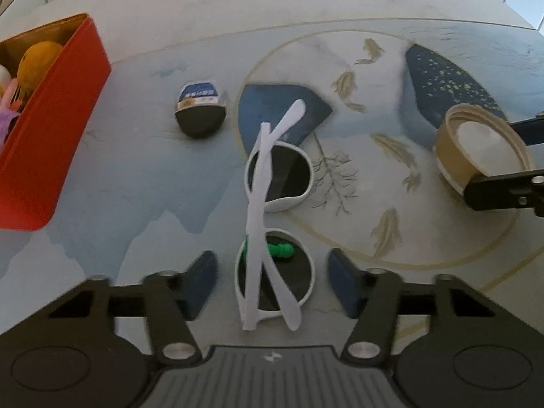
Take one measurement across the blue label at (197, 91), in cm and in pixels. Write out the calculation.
True span ≈ 2.6 cm
Edges: (180, 93), (216, 89)
Span in the image = √((216 - 180)² + (93 - 89)²) = 36 px
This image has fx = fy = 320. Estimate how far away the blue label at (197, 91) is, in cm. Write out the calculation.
Distance = focal length × true span / span in the image = 320 × 2.6 / 36 = 23.1 cm
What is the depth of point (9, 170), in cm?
13.7
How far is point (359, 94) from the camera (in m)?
0.238
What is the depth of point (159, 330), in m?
0.067
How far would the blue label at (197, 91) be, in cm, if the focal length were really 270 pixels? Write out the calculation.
Distance = focal length × true span / span in the image = 270 × 2.6 / 36 = 19.5 cm
